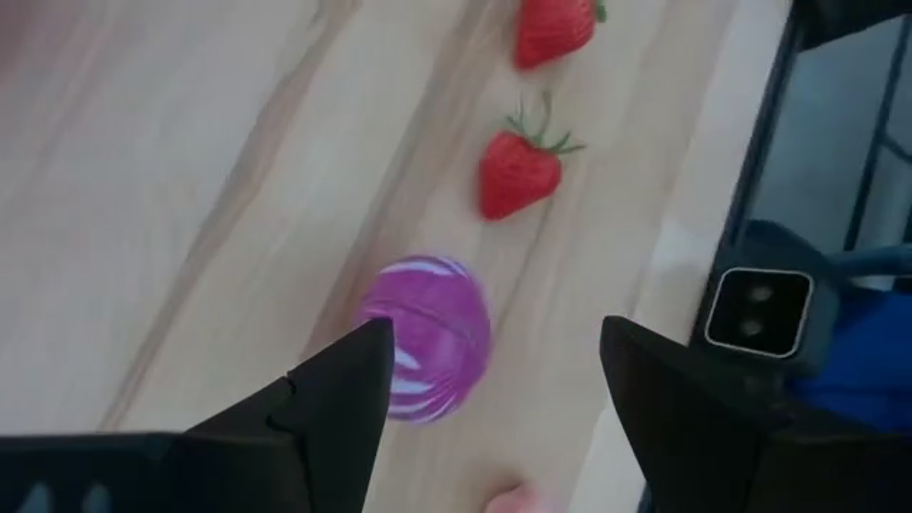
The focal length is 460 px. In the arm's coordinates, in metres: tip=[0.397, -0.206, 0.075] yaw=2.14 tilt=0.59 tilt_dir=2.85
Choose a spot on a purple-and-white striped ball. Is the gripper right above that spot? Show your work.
Purple-and-white striped ball: pixel (425, 291)
Going straight down, the gripper lands at: (437, 324)
Offset right in the image ≈ -0.002 m
Offset up in the image ≈ 0.011 m
Image right, in the arm's axes = (cos(yaw), sin(yaw)) = (cos(2.14), sin(2.14)) = (-0.539, 0.842)
Image up, in the arm's axes = (-sin(yaw), cos(yaw)) = (-0.842, -0.539)
Move = offset right × image right + offset up × image up = -0.002 × (-0.539, 0.842) + 0.011 × (-0.842, -0.539) = (-0.008, -0.008) m
Goal = tip + move = (0.397, -0.206) + (-0.008, -0.008) = (0.389, -0.214) m
Distance to move = √((-0.008)² + (-0.008)²) = 0.011 m
Lined up (within 0.02 m)? 0.011 < 0.02, so yes
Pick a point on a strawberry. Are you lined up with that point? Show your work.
Strawberry: pixel (556, 30)
Going straight down, the gripper lands at: (437, 324)
Offset right in the image ≈ 0.058 m
Offset up in the image ≈ 0.113 m
Image right, in the arm's axes = (cos(yaw), sin(yaw)) = (cos(2.14), sin(2.14)) = (-0.539, 0.842)
Image up, in the arm's axes = (-sin(yaw), cos(yaw)) = (-0.842, -0.539)
Move = offset right × image right + offset up × image up = 0.058 × (-0.539, 0.842) + 0.113 × (-0.842, -0.539) = (-0.126, -0.012) m
Goal = tip + move = (0.397, -0.206) + (-0.126, -0.012) = (0.271, -0.218) m
Distance to move = √((-0.126)² + (-0.012)²) = 0.127 m
Lined up (within 0.02 m)? 0.127 ≥ 0.02, so no
